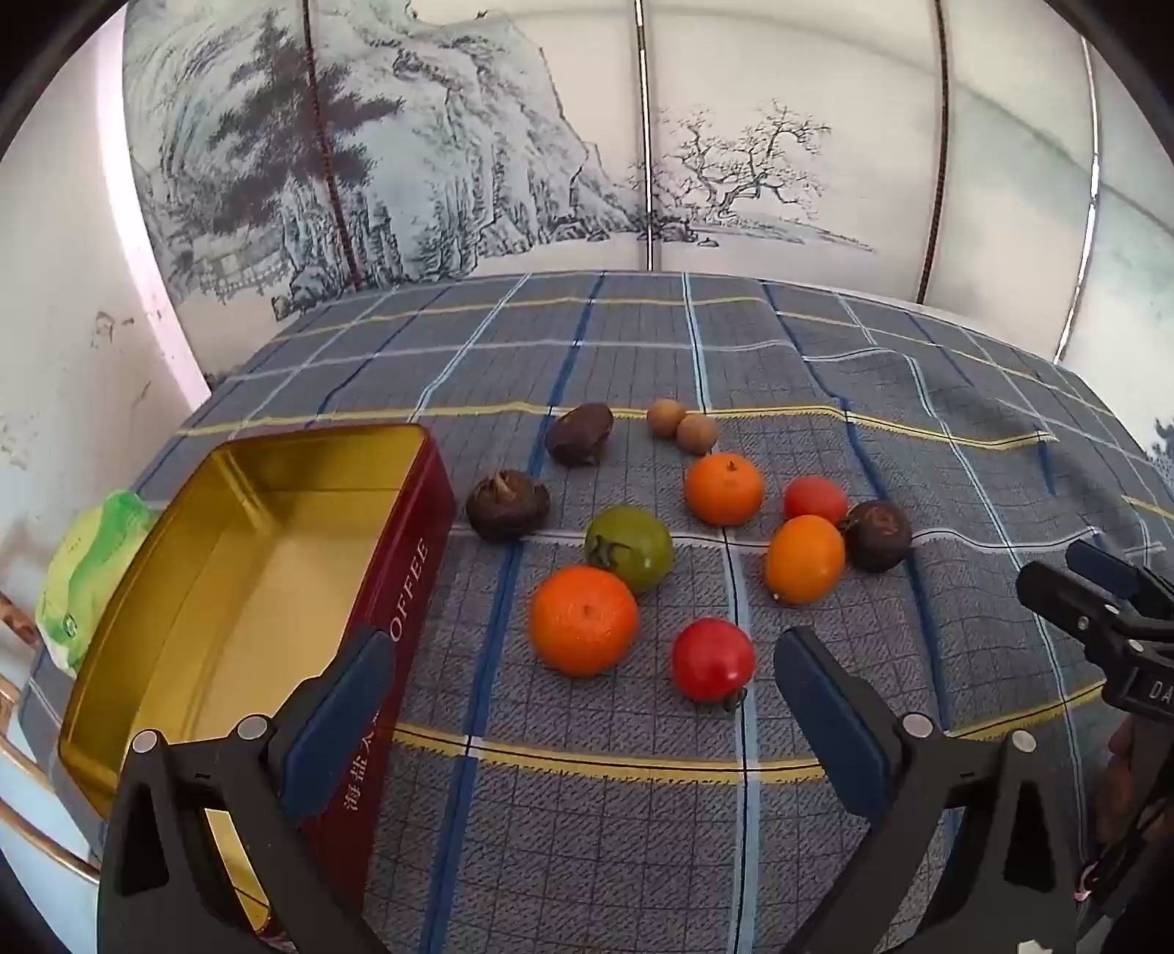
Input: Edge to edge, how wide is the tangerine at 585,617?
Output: Approx. 39 millimetres
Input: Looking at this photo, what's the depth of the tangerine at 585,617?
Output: Approx. 155 millimetres
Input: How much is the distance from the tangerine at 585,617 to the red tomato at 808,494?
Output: Approx. 124 millimetres
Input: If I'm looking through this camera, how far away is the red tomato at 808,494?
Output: Approx. 198 millimetres
